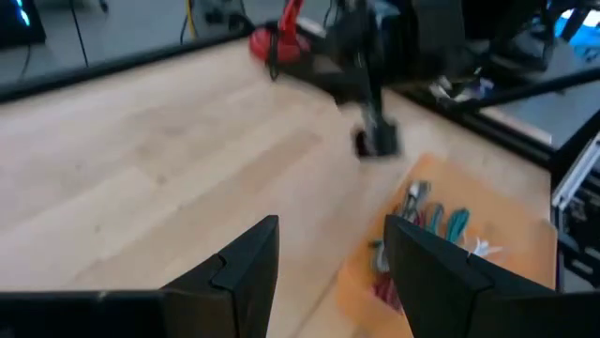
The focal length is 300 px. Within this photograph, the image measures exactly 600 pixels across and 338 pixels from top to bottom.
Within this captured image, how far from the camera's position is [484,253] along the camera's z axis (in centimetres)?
38.5

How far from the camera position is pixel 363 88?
0.252m

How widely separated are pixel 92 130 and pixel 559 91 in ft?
2.538

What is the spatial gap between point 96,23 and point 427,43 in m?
3.045

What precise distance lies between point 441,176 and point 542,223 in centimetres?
13.6

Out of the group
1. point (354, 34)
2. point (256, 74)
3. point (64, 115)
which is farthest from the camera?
point (256, 74)

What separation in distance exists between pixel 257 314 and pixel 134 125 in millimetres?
452

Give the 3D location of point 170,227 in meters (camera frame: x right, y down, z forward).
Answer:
(-0.149, 0.063, 0.341)

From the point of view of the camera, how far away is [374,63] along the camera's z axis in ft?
0.821

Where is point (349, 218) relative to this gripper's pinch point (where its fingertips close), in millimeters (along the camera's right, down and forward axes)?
(53, 43, 299)

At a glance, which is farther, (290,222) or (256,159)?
(256,159)

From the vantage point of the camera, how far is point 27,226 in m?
0.307

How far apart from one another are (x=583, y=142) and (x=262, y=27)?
2.335ft

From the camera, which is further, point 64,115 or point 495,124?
point 495,124

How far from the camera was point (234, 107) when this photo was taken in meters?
0.533

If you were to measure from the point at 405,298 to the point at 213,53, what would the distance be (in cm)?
67.9

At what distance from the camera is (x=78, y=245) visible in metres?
0.305

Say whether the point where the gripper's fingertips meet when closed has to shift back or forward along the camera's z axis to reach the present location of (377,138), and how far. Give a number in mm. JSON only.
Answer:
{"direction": "forward", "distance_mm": 144}

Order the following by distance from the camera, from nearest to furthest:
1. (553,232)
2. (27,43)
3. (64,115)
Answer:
1. (553,232)
2. (64,115)
3. (27,43)

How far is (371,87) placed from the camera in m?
0.257

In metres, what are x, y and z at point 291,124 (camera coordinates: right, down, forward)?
(-0.020, -0.083, 0.532)

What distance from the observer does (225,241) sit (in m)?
0.345

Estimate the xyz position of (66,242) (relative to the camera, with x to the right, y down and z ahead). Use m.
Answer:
(-0.239, 0.071, 0.304)

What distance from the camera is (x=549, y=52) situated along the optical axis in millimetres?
899

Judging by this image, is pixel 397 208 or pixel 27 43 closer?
pixel 397 208

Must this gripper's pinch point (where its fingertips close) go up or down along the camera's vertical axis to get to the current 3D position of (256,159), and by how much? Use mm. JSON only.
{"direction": "up", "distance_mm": 38}

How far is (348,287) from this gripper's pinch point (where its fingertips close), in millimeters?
223
